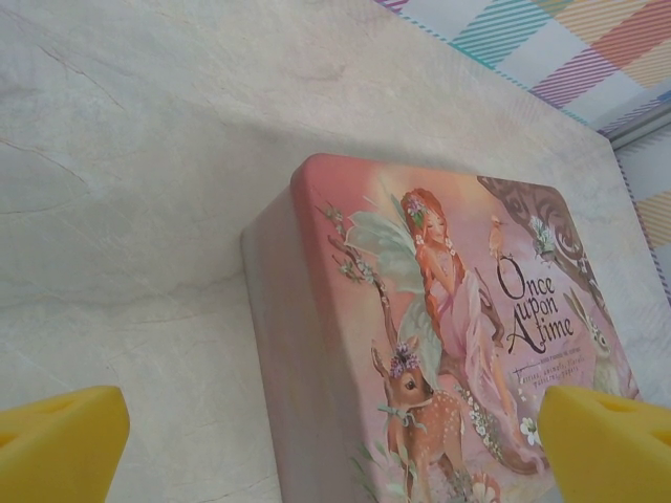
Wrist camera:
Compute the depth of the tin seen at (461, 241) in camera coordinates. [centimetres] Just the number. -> 23.2
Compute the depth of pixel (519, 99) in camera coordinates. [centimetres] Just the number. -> 55.9
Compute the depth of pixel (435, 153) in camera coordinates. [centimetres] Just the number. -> 40.1
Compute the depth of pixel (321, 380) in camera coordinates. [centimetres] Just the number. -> 17.9
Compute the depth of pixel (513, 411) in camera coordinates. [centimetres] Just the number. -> 20.9
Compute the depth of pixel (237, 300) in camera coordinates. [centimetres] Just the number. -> 23.9
